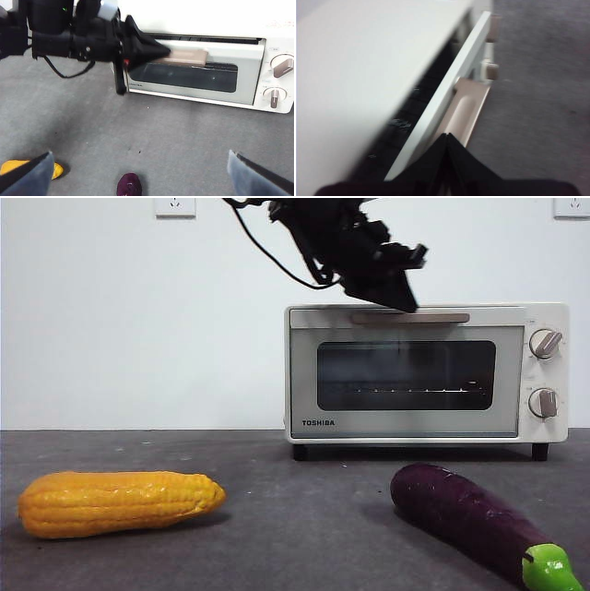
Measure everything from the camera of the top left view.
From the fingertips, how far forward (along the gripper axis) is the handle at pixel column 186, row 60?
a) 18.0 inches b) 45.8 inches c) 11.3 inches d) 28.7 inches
c)
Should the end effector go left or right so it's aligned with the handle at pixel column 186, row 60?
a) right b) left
a)
